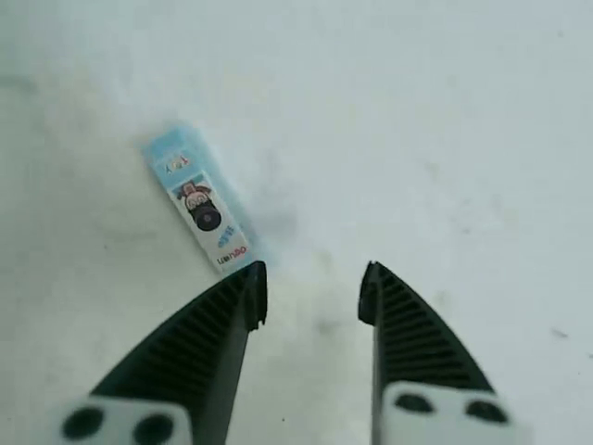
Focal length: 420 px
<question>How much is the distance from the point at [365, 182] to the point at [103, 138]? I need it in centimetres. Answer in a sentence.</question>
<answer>The estimated distance from the point at [103, 138] to the point at [365, 182] is 9.9 centimeters.</answer>
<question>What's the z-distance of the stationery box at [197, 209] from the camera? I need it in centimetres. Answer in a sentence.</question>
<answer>From the lens, the stationery box at [197, 209] is about 14.7 centimeters away.</answer>
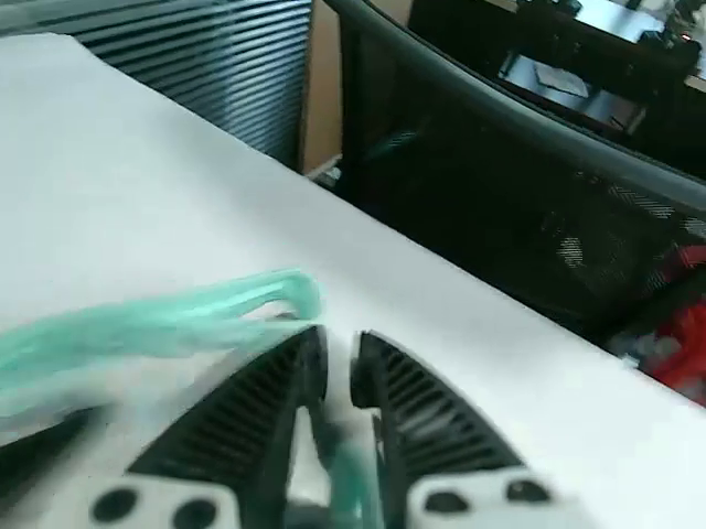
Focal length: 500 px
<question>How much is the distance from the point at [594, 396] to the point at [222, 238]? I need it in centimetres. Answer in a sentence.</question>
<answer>The estimated distance from the point at [222, 238] to the point at [594, 396] is 37.8 centimeters.</answer>
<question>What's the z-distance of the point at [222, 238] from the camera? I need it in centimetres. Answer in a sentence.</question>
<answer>From the lens, the point at [222, 238] is about 48.4 centimeters away.</answer>
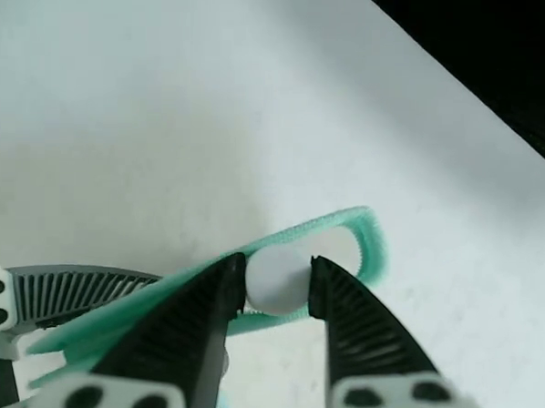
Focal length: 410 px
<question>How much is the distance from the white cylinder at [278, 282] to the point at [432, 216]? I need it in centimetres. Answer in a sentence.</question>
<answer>The estimated distance from the point at [432, 216] to the white cylinder at [278, 282] is 29.1 centimeters.</answer>
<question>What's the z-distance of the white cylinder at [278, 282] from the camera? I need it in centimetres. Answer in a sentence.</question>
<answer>From the lens, the white cylinder at [278, 282] is about 13.0 centimeters away.</answer>
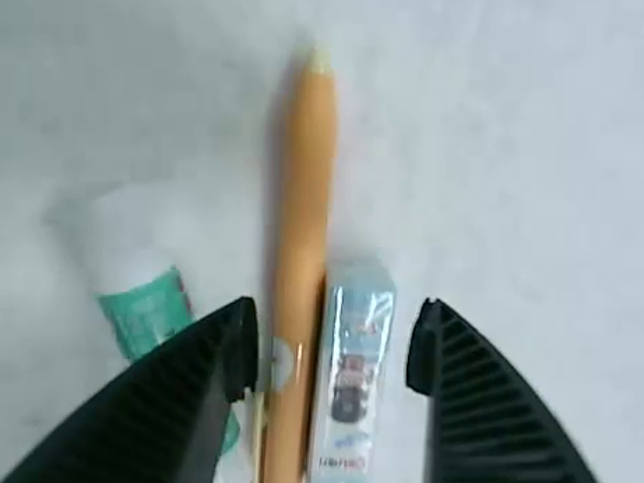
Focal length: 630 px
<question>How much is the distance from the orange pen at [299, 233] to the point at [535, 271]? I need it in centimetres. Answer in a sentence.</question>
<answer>The estimated distance from the point at [535, 271] to the orange pen at [299, 233] is 6.3 centimeters.</answer>
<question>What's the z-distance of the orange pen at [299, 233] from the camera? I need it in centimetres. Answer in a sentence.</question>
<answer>From the lens, the orange pen at [299, 233] is about 14.9 centimeters away.</answer>
